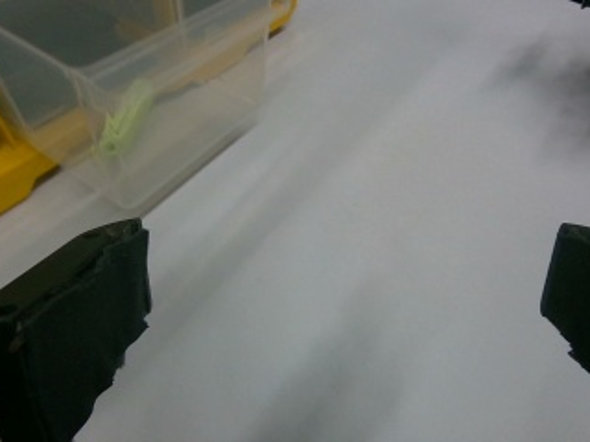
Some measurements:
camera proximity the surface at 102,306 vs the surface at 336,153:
The surface at 102,306.
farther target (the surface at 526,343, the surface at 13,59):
The surface at 526,343.
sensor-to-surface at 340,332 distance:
7.8 inches.
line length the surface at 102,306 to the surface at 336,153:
8.6 inches.
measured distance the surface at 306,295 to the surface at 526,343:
4.6 inches.
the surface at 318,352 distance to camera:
7.5 inches.
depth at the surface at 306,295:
8.1 inches.
